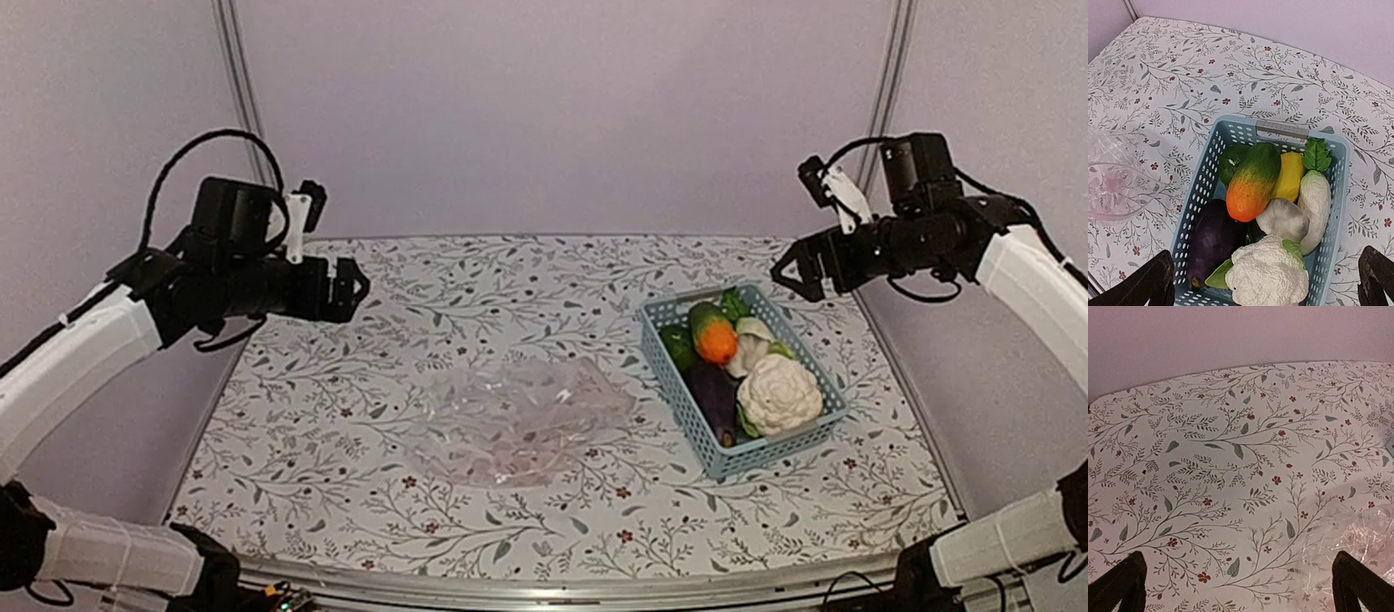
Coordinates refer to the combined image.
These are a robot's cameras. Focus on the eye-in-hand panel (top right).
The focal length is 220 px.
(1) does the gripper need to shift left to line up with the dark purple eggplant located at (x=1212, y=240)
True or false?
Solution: True
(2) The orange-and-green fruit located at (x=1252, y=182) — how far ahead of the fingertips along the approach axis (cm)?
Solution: ~15.7 centimeters
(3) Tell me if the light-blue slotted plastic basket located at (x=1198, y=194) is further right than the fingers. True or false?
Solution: False
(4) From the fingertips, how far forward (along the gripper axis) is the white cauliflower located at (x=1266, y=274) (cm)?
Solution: ~7.9 centimeters
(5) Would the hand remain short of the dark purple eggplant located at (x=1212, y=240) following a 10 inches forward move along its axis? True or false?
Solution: False
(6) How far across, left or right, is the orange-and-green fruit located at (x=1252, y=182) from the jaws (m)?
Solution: Left 0.014 meters
